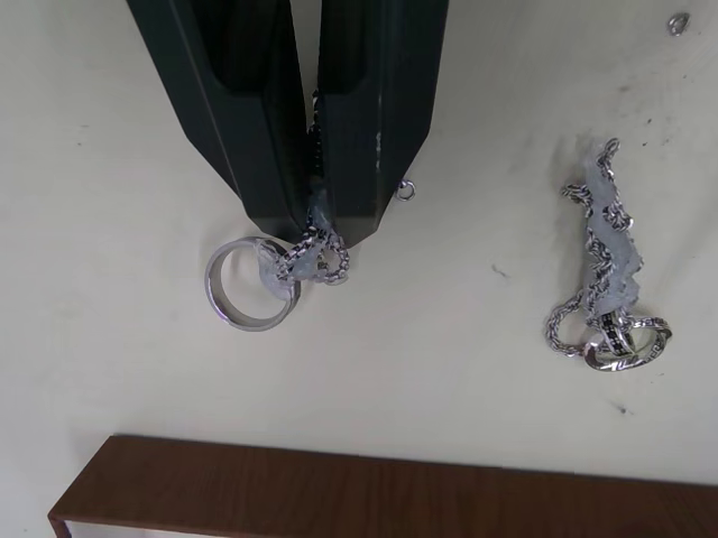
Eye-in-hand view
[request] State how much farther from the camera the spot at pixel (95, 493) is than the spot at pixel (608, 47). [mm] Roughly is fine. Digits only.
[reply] 44
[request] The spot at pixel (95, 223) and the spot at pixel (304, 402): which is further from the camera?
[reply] spot at pixel (304, 402)
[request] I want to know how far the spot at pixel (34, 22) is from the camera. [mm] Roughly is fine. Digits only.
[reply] 85
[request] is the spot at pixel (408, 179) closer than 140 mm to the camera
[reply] Yes.
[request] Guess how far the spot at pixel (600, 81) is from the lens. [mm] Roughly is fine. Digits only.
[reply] 82
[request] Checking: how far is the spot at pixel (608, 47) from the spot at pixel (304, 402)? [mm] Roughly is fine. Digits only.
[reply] 110
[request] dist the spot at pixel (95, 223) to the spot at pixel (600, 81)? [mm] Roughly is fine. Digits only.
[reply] 114
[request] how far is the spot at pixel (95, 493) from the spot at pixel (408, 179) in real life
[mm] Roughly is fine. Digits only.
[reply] 124
